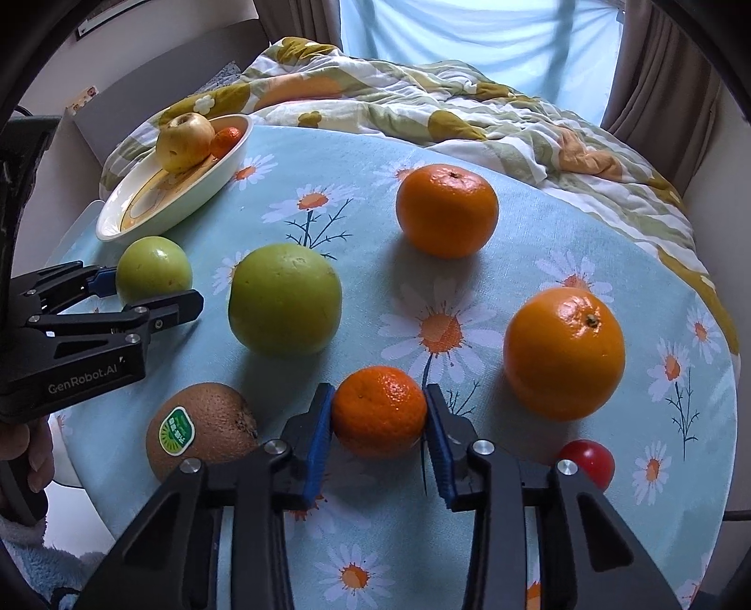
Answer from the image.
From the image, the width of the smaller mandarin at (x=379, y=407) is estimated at 4cm.
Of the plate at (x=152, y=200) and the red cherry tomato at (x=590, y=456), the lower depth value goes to the red cherry tomato.
